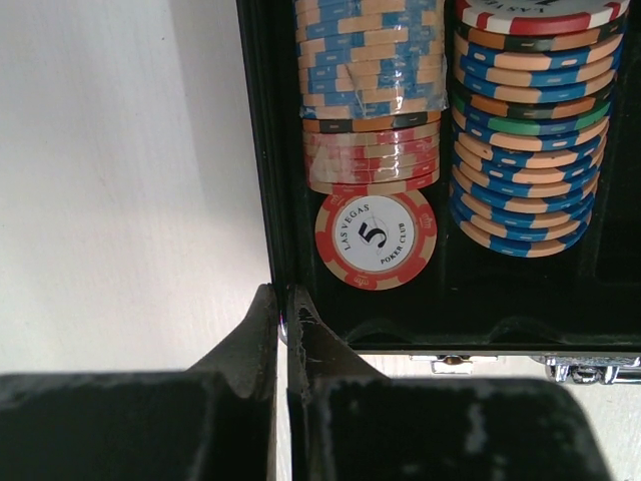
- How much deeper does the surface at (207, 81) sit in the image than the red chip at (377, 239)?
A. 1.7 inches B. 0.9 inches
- B
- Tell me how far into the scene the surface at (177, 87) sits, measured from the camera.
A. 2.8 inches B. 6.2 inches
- B
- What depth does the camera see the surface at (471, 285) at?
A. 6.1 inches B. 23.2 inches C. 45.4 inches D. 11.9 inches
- A
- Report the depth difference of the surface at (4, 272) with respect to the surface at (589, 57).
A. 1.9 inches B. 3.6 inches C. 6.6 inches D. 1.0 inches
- B
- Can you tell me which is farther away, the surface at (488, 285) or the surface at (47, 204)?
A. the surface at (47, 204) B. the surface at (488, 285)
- A
